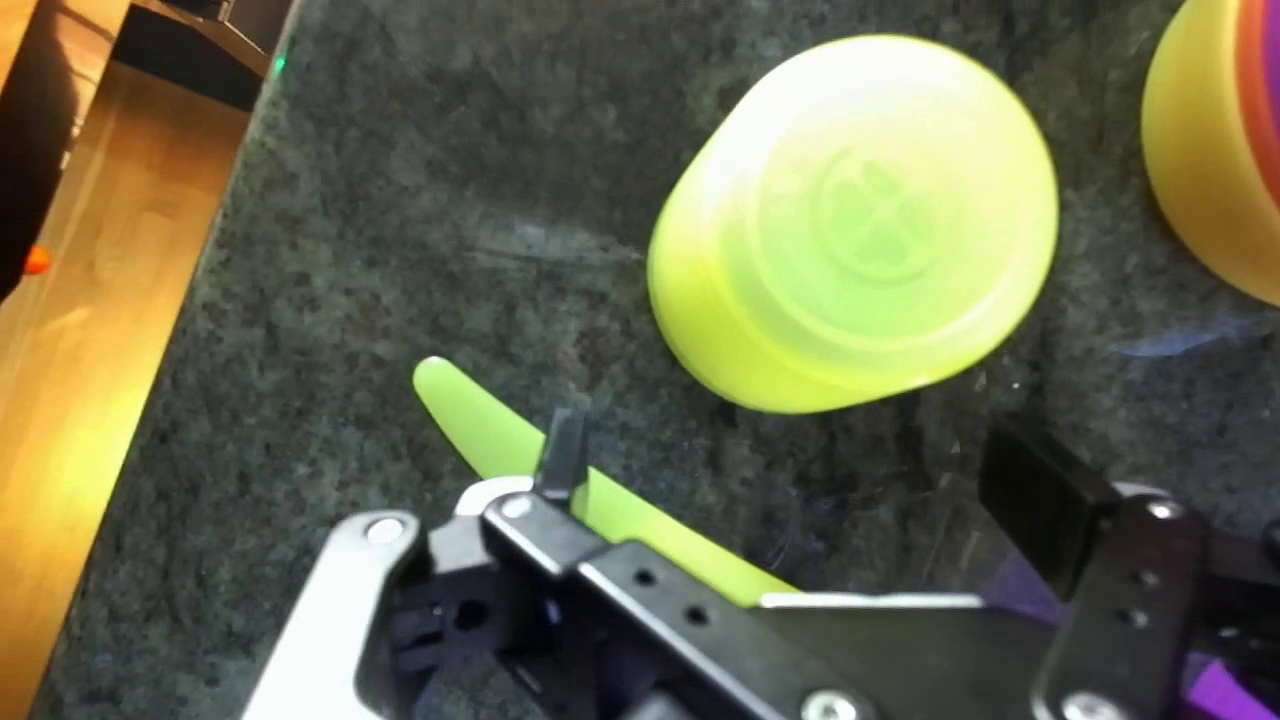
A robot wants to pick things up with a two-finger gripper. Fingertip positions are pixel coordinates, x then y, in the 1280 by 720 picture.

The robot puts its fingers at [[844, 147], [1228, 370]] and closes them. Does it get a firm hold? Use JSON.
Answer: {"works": false, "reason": "finger_hits_object"}

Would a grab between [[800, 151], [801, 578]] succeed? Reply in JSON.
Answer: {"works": false, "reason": "finger_hits_object"}

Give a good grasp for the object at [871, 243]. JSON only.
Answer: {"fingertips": [[706, 81], [947, 410]]}

